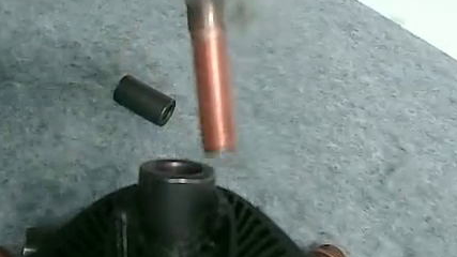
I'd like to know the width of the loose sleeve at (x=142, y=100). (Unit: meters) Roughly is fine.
0.02 meters
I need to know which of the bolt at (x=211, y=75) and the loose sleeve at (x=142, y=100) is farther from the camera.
The loose sleeve
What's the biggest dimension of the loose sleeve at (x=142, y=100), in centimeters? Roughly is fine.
4 centimeters
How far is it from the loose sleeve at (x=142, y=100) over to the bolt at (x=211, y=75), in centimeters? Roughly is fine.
17 centimeters
